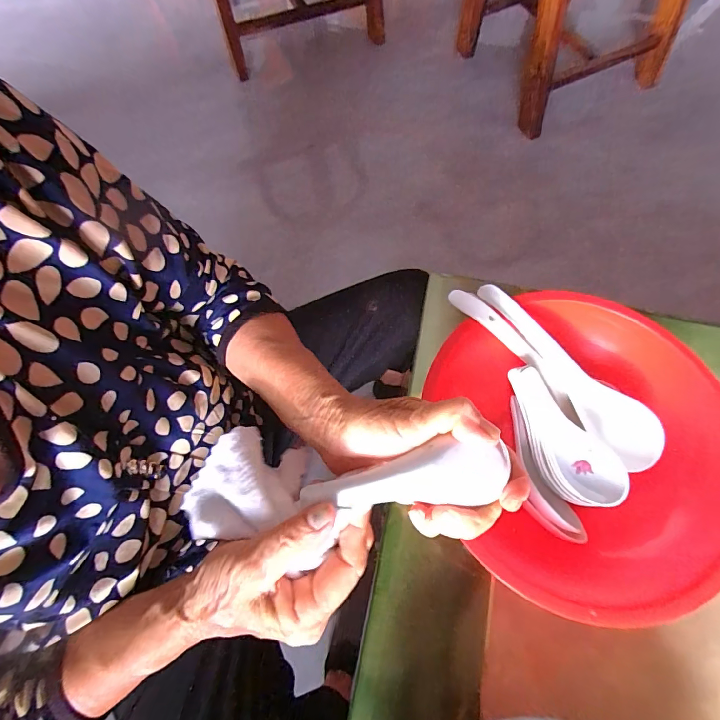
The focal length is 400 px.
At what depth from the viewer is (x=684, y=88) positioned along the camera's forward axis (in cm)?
127.3

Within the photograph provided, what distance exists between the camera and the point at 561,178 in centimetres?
119.8

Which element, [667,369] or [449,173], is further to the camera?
[449,173]

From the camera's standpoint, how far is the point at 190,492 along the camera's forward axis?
28.6cm

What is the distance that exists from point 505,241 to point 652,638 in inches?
43.04

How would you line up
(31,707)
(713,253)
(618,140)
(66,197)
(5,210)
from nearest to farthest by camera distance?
(5,210) → (66,197) → (31,707) → (713,253) → (618,140)

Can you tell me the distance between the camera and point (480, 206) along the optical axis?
1.247 m

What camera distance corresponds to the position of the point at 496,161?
4.113 ft

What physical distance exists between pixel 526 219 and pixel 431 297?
0.924 meters

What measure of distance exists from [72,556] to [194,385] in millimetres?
128

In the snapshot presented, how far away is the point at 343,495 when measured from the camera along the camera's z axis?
21.8cm

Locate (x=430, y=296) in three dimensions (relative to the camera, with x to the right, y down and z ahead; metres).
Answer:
(0.082, -0.074, 0.463)

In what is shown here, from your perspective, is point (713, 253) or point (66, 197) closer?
point (66, 197)

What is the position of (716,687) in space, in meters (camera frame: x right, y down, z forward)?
(0.278, 0.255, 0.308)

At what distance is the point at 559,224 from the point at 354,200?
0.635 metres

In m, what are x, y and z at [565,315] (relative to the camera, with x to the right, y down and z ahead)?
(0.188, -0.041, 0.362)

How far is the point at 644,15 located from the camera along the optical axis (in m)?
1.980

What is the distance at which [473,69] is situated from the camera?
54.25 inches

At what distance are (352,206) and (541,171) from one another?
23.48 inches

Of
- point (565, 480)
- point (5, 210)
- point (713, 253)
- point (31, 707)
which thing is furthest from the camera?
point (713, 253)

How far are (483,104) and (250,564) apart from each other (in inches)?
59.37

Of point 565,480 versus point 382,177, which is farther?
point 382,177

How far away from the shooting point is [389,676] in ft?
1.012
